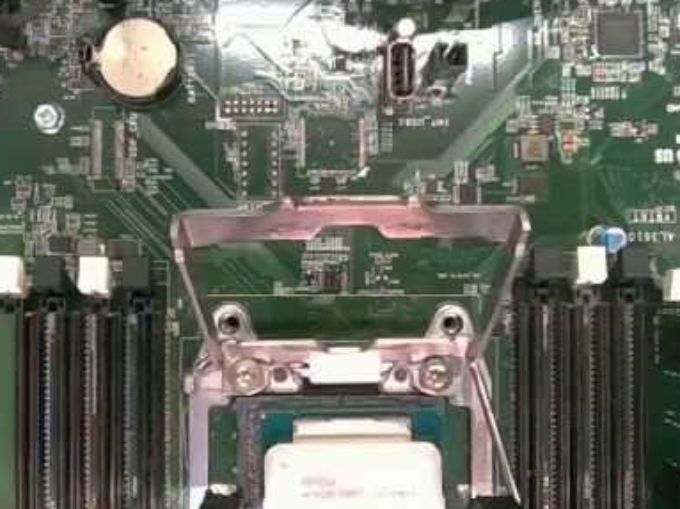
- Give me the direct distance from the green motherboard @ (288, 137) to pixel (396, 190). Report lengths in m. No need to be exact.
- Approximately 0.03 m.
- Give me the direct distance from pixel (453, 504) to pixel (595, 71). Report lengths in m. No need to be exact.
- Approximately 0.12 m.
- Give me the direct distance from pixel (618, 440) to pixel (577, 502). Report lengths in m. No need to be exact.
- Approximately 0.02 m.
- Give me the direct distance from pixel (549, 376) to pixel (283, 369). Report lengths in m. No need to be exact.
- Approximately 0.07 m.
- Range to the green motherboard @ (288, 137) (m)? No need to be exact.
- About 0.18 m from the camera.
